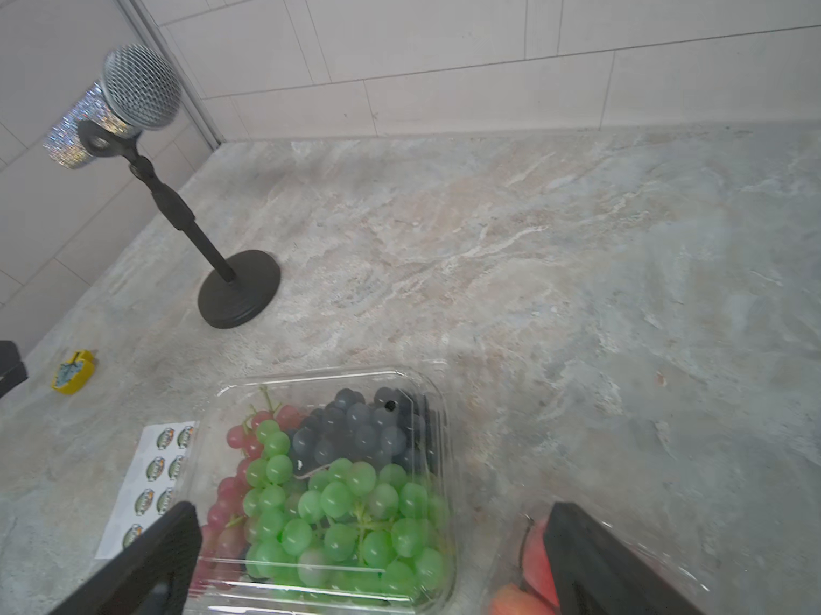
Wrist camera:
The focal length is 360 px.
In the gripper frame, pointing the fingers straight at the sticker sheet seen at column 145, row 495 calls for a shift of 23 cm left and 22 cm down.
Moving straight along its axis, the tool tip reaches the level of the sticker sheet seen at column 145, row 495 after 18 cm.
